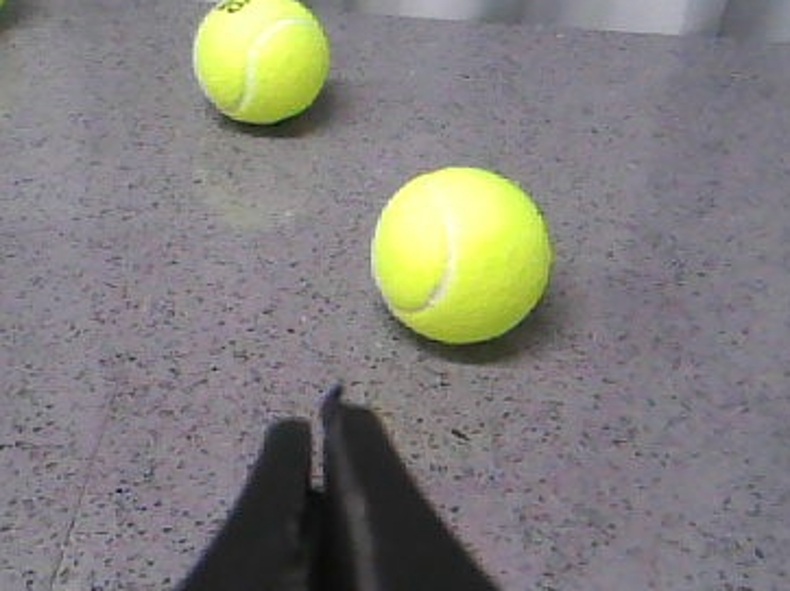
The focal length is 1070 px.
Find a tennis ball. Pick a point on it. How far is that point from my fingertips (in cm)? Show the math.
Where the fingertips would meet: pixel (332, 494), depth ≈ 11.7 cm
Tennis ball: pixel (459, 247), depth ≈ 37.8 cm
Ahead = object depth - fingertip depth = 37.8 - 11.7 = 26.1 cm
Right of the fingertips ≈ 5.1 cm
Down from the fingertips ≈ -1.5 cm
Straight-line distance = √(ahead² + right² + down²) = √(26.1² + 5.1² + (-1.5)²) = 26.6 cm
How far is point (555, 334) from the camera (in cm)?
42.0
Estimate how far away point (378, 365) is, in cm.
40.0
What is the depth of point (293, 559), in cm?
8.4
